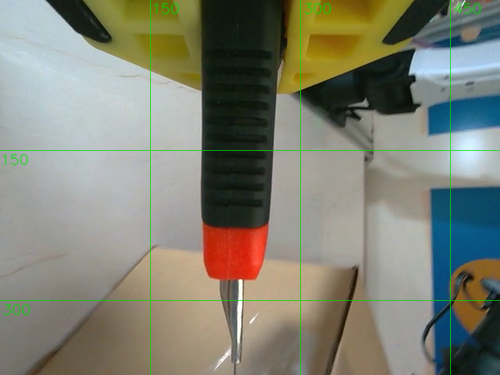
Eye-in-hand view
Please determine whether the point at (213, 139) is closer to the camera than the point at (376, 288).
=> yes
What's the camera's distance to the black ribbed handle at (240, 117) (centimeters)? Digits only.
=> 5.9
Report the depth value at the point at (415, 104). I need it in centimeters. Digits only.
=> 43.8
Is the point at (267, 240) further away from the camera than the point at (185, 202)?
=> yes
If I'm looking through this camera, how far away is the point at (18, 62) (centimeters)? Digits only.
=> 17.6
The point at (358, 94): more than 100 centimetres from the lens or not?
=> no
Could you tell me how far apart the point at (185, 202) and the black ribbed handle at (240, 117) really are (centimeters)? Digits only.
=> 22.4
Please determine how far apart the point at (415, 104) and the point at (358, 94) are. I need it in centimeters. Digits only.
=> 8.0
